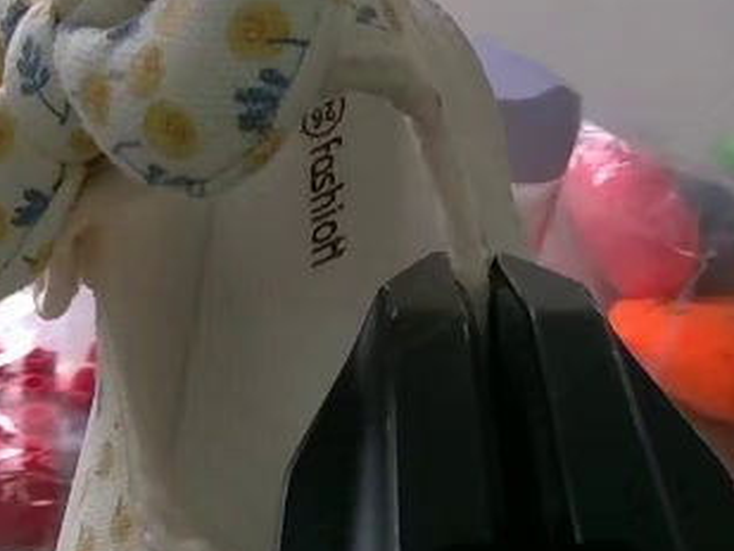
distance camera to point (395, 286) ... 85 millimeters
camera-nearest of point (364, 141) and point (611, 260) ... point (364, 141)
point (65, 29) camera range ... 100 millimeters
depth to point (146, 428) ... 135 millimeters
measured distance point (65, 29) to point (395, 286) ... 47 millimeters
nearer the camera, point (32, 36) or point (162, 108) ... point (162, 108)
